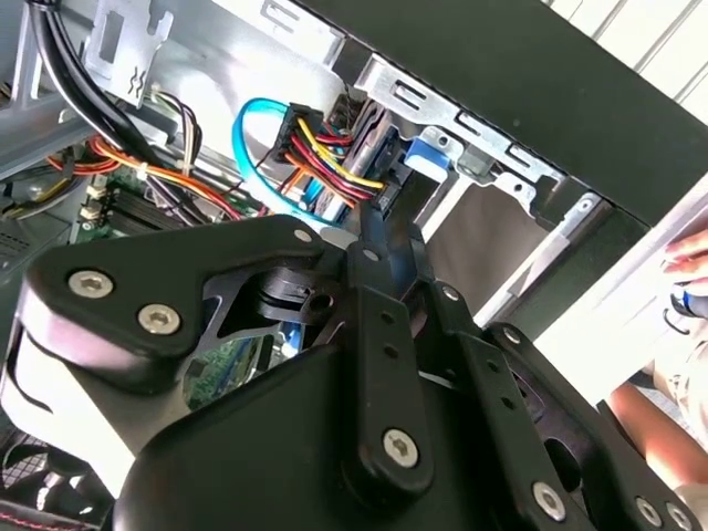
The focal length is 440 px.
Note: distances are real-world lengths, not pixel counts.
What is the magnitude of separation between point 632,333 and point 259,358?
1.121 ft

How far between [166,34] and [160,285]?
215mm

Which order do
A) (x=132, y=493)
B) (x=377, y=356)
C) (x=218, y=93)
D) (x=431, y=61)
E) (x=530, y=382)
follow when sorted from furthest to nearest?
(x=218, y=93) → (x=431, y=61) → (x=530, y=382) → (x=377, y=356) → (x=132, y=493)

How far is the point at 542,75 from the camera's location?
13.5cm

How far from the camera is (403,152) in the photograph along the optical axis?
17.0 centimetres

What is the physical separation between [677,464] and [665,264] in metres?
0.45

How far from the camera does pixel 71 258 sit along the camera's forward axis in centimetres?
7.1

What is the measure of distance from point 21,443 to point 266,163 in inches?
11.52

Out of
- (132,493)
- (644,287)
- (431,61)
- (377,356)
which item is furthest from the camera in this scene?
(644,287)

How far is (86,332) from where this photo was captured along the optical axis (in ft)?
0.21

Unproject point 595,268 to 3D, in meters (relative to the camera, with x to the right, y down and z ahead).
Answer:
(0.095, 0.002, 0.170)

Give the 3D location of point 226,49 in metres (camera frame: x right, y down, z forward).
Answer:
(-0.085, -0.143, 0.290)

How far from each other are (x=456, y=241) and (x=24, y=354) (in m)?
0.27

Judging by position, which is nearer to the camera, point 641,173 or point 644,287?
point 641,173

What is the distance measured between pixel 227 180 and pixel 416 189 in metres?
0.20

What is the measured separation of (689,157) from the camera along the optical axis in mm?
146

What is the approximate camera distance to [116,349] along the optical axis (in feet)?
0.21

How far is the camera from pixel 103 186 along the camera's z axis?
31.7 centimetres

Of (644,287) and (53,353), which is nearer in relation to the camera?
(53,353)

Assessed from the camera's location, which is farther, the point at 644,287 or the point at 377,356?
the point at 644,287

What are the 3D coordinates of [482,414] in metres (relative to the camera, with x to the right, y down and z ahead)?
(0.024, 0.028, 0.080)

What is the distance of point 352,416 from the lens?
0.07 m

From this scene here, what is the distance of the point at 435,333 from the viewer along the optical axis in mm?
110
